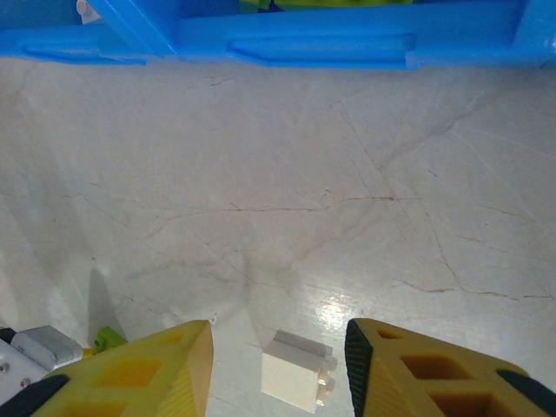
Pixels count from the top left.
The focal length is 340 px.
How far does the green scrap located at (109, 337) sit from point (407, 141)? I get 0.306 meters.
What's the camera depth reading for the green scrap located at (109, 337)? The camera is 0.316 meters from the green scrap located at (109, 337).
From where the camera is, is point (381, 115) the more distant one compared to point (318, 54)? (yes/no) Yes
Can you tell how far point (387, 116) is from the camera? 0.170 meters or so.
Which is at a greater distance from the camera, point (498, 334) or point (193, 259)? I'd go with point (193, 259).
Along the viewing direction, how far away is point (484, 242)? Looks like 0.162 meters.
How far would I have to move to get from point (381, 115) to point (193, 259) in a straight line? My estimate is 0.163 meters.
